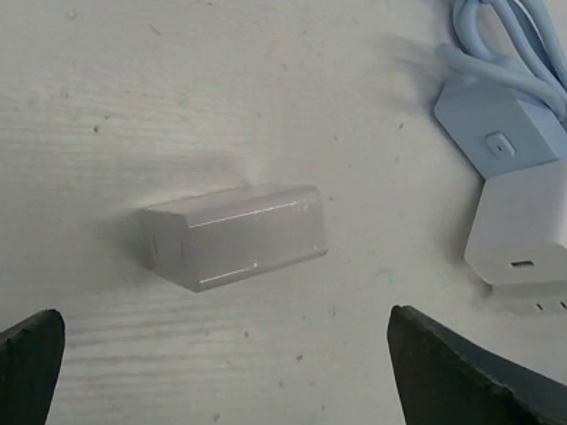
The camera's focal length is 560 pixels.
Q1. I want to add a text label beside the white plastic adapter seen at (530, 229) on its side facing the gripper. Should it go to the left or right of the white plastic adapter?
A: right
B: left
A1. B

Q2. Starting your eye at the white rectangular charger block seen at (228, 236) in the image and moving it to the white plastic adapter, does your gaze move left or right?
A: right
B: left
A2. A

